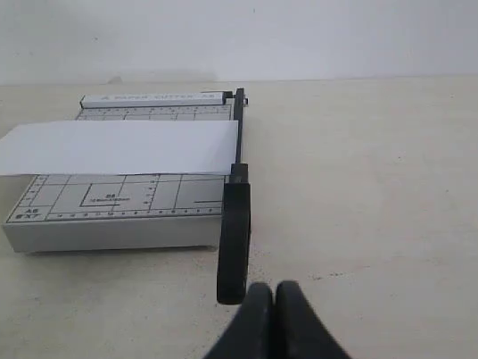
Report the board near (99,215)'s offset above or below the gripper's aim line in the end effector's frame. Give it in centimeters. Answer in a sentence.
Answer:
The up/down move of the end effector in its own frame that lines it up with the board near (99,215) is 6.6 centimeters down.
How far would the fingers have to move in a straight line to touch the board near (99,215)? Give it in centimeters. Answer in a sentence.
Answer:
The gap between the jaw tips and the board near (99,215) is about 27.4 centimeters.
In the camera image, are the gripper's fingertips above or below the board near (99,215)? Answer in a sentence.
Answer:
The gripper's fingertips appear below the board near (99,215) in the camera image.
